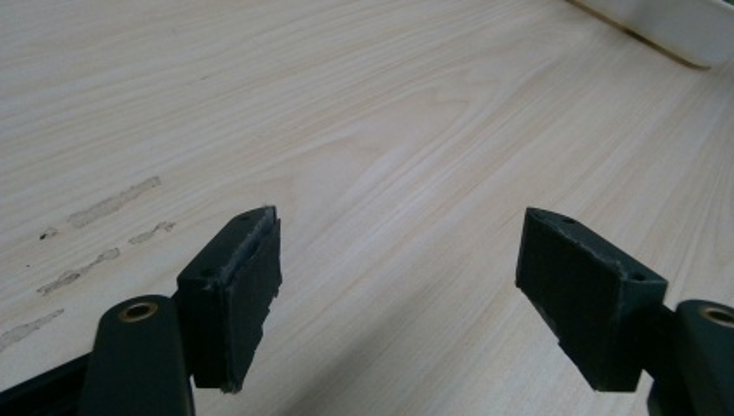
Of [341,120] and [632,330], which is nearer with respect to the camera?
[632,330]

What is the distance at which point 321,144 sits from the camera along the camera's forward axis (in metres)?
0.209

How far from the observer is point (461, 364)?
0.501 ft

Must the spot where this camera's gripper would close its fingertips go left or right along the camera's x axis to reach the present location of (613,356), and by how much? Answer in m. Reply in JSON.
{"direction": "right", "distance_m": 0.038}

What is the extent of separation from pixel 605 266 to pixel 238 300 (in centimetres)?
7.2

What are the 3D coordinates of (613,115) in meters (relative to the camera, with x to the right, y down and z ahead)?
(0.178, -0.067, 0.269)

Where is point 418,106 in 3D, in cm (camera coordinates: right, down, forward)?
(3.2, -6.5, 24.0)

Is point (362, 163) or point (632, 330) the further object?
point (362, 163)

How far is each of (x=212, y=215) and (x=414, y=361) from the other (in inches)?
4.34

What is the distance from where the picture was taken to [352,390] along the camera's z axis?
0.464 feet

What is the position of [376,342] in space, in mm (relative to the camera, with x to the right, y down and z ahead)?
(4, 55, 153)

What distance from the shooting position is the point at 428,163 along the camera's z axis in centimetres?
21.3

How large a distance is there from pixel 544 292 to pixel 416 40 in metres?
0.242

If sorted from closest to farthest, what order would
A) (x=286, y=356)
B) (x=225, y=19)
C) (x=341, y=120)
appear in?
(x=286, y=356), (x=341, y=120), (x=225, y=19)

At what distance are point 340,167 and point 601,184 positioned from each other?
0.518 ft

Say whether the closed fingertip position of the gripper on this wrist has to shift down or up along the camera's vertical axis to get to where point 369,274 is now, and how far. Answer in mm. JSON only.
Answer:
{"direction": "down", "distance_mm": 22}

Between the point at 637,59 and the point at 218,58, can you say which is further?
the point at 637,59

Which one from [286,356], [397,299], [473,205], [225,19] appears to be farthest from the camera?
[225,19]

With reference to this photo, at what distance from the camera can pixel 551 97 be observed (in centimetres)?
26.9

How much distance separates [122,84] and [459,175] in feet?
0.651

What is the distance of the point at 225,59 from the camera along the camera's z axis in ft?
0.778

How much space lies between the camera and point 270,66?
23.9cm

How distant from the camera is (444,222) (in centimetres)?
19.2

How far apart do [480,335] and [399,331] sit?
0.036 meters

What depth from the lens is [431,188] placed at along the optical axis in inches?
8.02

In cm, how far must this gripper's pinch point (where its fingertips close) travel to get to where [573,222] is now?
4.7

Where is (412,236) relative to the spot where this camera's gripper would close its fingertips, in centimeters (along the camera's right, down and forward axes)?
(1.3, 0.6, 7.1)
